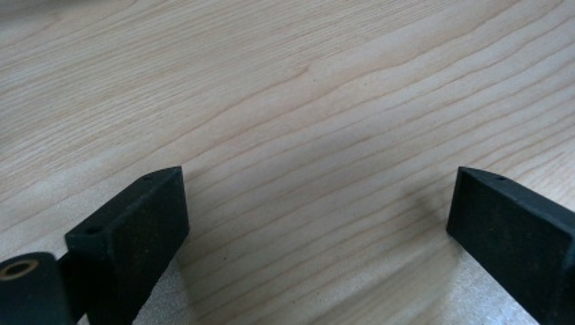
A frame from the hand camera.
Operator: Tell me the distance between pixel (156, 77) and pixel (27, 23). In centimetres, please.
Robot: 8.5
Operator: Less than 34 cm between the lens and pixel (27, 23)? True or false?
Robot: True.
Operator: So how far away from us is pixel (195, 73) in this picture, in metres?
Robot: 0.149
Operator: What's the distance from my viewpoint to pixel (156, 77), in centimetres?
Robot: 14.7
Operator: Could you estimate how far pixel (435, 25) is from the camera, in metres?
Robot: 0.167
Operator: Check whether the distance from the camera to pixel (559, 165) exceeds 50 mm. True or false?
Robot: True.
